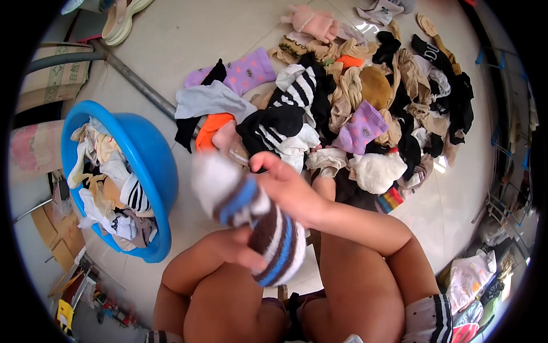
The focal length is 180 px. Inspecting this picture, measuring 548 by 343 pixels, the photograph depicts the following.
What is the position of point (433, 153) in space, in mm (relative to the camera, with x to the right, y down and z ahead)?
(559, -58, 430)

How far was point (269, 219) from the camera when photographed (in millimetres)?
184

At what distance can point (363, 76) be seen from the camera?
1.135 ft

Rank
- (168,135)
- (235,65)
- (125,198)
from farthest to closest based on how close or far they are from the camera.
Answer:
(168,135) > (235,65) > (125,198)

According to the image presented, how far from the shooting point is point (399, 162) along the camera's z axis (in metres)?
0.36

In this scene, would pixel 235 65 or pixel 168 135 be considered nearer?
pixel 235 65

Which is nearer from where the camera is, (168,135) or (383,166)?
(383,166)

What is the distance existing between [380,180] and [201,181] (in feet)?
1.27

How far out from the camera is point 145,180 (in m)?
0.26

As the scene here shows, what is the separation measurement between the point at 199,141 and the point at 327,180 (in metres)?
0.34

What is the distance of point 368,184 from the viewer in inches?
15.35

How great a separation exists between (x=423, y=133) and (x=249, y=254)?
2.014ft

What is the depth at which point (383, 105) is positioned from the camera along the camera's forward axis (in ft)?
1.10

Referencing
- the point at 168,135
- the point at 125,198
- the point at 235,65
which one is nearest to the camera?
the point at 125,198

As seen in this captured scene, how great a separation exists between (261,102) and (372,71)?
0.29 metres

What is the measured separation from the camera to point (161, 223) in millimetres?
303

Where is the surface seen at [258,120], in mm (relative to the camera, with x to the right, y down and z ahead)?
(-31, -89, 302)

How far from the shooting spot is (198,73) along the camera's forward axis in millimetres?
360

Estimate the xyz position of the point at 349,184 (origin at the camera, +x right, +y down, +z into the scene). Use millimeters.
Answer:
(196, 37, 437)

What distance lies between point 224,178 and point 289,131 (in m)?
0.22

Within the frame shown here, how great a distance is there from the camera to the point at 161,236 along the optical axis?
1.041 feet

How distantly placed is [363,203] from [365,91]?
0.32 meters

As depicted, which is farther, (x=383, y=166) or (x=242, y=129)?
(x=383, y=166)
